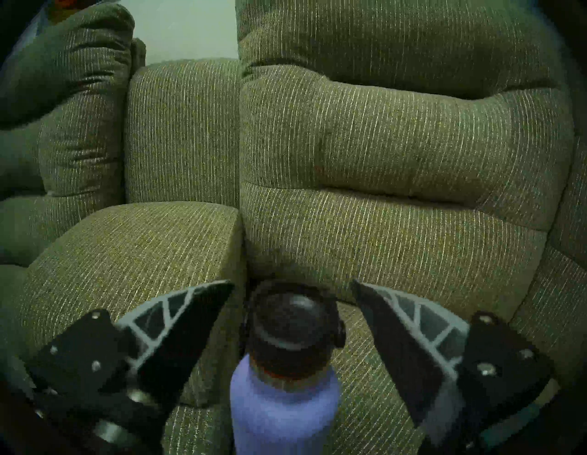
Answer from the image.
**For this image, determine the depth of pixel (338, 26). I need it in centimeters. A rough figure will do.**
33 cm.

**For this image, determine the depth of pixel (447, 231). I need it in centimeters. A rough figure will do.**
34 cm.

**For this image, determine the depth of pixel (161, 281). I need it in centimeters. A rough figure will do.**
24 cm.

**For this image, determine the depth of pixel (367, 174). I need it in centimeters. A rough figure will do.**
38 cm.

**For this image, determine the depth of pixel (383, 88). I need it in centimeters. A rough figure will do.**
36 cm.

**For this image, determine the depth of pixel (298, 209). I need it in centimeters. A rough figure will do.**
43 cm.

